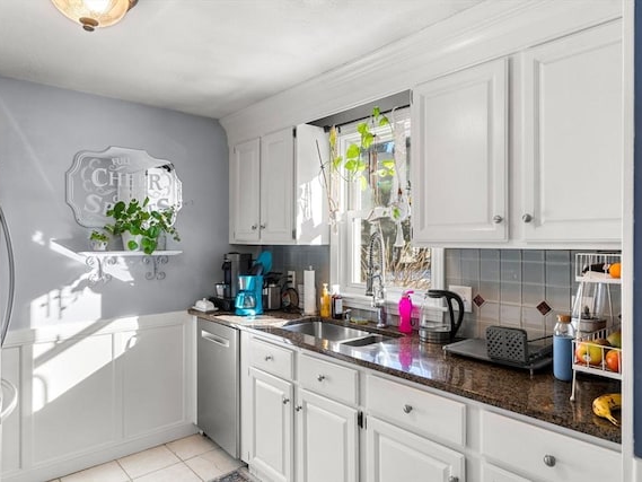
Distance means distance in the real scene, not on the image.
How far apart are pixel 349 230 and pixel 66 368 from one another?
1.92 metres

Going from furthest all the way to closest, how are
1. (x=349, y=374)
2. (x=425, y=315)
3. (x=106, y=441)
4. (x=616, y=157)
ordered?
(x=106, y=441) → (x=425, y=315) → (x=349, y=374) → (x=616, y=157)

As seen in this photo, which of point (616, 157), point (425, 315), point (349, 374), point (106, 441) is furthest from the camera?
point (106, 441)

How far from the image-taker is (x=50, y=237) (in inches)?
103

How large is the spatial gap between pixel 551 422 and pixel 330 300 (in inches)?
66.4

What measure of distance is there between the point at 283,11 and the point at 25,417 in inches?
101

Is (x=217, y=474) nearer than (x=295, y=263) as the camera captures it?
Yes

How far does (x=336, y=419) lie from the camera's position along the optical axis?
2.01 metres

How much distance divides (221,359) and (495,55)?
7.38 ft

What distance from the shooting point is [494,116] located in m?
1.76

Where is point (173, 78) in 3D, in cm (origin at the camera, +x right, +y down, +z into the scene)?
(-84, -93, 253)

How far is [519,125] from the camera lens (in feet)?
5.56

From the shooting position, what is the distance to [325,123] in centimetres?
288

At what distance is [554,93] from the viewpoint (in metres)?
1.60

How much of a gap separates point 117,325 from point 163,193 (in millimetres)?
920

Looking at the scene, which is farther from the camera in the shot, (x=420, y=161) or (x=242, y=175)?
(x=242, y=175)

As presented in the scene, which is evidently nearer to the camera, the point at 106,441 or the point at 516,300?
the point at 516,300

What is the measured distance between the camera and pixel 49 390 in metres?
2.60

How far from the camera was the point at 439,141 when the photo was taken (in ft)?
6.40

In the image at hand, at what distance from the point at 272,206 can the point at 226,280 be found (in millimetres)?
652

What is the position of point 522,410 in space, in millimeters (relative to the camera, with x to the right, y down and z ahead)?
(608, 510, 1340)

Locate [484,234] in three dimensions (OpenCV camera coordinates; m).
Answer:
(0.66, -0.03, 1.80)

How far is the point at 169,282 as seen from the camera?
10.1 feet
